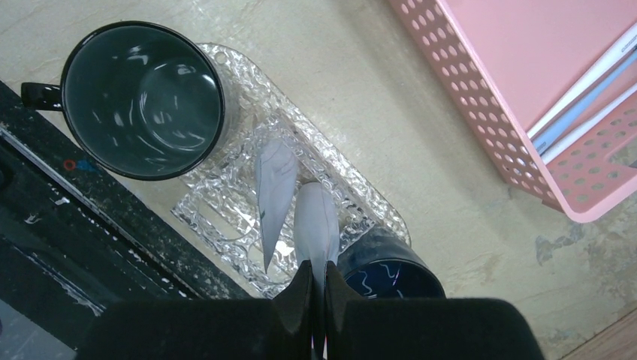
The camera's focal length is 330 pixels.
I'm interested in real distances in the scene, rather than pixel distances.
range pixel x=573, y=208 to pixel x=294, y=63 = 248 millimeters
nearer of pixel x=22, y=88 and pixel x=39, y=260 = Pixel x=22, y=88
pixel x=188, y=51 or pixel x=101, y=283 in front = Pixel x=188, y=51
